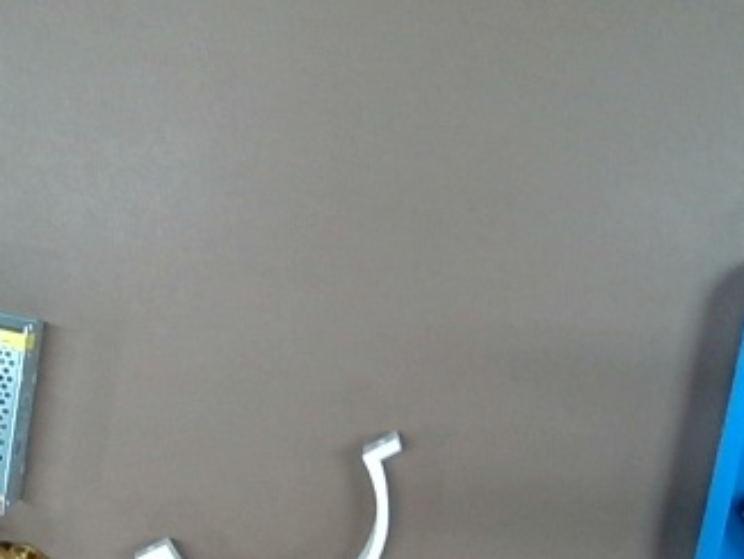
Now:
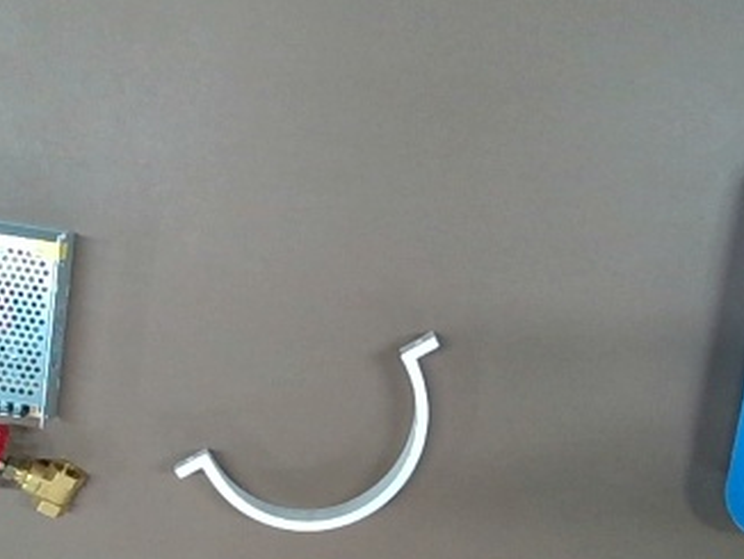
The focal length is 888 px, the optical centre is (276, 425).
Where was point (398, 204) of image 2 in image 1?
[365, 306]
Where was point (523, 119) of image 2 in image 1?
[491, 228]
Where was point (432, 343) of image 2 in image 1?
[395, 444]
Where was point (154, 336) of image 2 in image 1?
[118, 426]
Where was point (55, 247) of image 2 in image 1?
[22, 338]
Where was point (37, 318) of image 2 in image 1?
[1, 407]
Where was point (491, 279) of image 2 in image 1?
[456, 383]
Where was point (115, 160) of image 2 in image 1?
[86, 253]
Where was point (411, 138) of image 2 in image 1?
[380, 242]
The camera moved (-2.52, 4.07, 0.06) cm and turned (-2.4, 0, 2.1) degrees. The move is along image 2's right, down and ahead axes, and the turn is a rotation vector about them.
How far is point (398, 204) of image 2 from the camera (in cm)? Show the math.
In image 1: (365, 306)
Lens distortion: small
With the camera's turn undone = (365, 306) rotated by (2.4, 0, -2.1) degrees = (360, 265)
Disparity in y = 265 - 204 = 61 px
Pixels from centre = 265 - 425 = -160 px
Depth = (focal length * move down - pixels from centre * move ahead) / disparity = (888 * 4.07 - (-160) * 0.06) / 61 = (3614.16 - (-9.6)) / 61 = 3623.76 / 61 = 59.4 cm
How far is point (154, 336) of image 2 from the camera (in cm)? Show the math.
In image 1: (118, 426)
Lens distortion: small
With the camera's turn undone = (118, 426) rotated by (2.4, 0, -2.1) degrees = (117, 395)
Disparity in y = 395 - 336 = 59 px
Pixels from centre = 395 - 425 = -30 px
Depth = (focal length * move down - pixels from centre * move ahead) / disparity = (888 * 4.07 - (-30) * 0.06) / 59 = (3614.16 - (-1.8)) / 59 = 3615.96 / 59 = 61.3 cm
